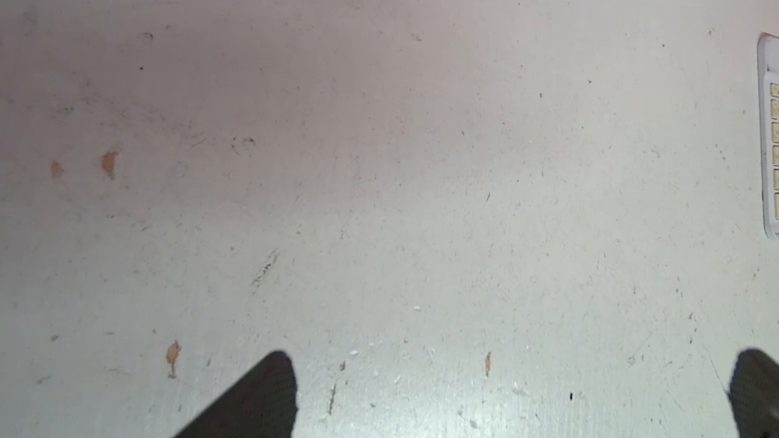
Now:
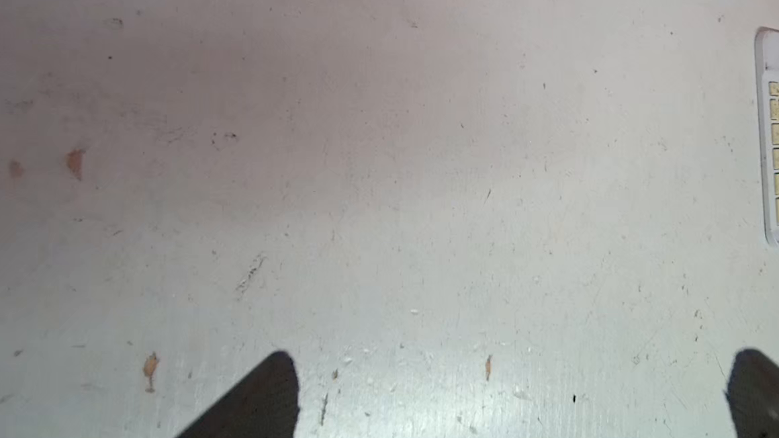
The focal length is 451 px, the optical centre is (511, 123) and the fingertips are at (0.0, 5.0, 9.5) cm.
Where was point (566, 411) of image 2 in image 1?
[563, 408]
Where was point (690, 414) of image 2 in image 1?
[686, 415]
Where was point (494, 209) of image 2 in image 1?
[493, 211]
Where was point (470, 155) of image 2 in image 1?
[470, 160]
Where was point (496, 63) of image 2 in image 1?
[495, 74]
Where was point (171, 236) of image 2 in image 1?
[193, 232]
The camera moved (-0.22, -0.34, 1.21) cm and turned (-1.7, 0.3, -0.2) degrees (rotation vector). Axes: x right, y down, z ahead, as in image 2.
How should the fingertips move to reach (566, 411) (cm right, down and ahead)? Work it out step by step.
In image 1: (563, 408)
Lens distortion: small
Without the rotation = (563, 408) rotated by (1.7, -0.3, 0.2) degrees = (559, 390)
Disparity in y = 390 - 411 = -21 px
Pixels from centre = 390 - 123 = 267 px
Depth = (focal length · move down - pixels from centre · move ahead) / disparity = (451 · (-0.34) - 267 · 1.21) / (-21) = (-153.34 - 323.07) / (-21) = -476.41 / (-21) = 22.7 cm
Right of the camera ≈ 2.8 cm
Down from the camera ≈ 13.6 cm
From the fingertips = (right, down, depth) - fingertips = (2.8, 13.6, 22.7) - (0.0, 5.0, 9.5) = (2.8, 8.6, 13.2) cm
Between the fingers? no
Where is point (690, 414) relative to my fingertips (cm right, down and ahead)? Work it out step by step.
In image 1: (686, 415)
Lens distortion: small
Without the rotation = (686, 415) rotated by (1.7, -0.3, 0.2) degrees = (679, 396)
Disparity in y = 396 - 414 = -18 px
Pixels from centre = 396 - 123 = 273 px
Depth = (focal length · move down - pixels from centre · move ahead) / disparity = (451 · (-0.34) - 273 · 1.21) / (-18) = (-153.34 - 330.33) / (-18) = -483.67 / (-18) = 26.9 cm
Right of the camera ≈ 10.7 cm
Down from the camera ≈ 16.3 cm
From the fingertips = (right, down, depth) - fingertips = (10.7, 16.3, 26.9) - (0.0, 5.0, 9.5) = (10.7, 11.3, 17.4) cm
Between the fingers? no
